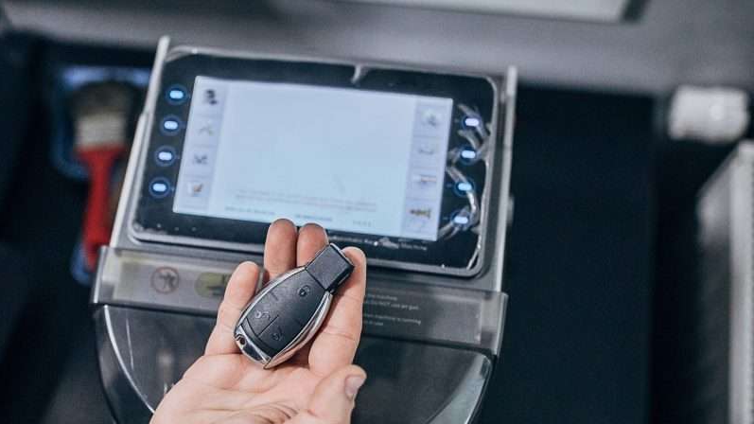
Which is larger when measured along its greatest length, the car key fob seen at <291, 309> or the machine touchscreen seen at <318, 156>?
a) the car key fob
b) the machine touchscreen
b) the machine touchscreen
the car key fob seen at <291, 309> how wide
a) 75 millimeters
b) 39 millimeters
b) 39 millimeters
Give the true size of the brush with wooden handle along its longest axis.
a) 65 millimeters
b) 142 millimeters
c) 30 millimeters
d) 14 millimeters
b) 142 millimeters
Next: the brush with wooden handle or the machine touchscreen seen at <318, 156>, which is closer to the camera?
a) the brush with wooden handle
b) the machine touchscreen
b) the machine touchscreen
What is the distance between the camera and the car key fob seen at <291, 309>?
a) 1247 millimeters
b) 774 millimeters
b) 774 millimeters
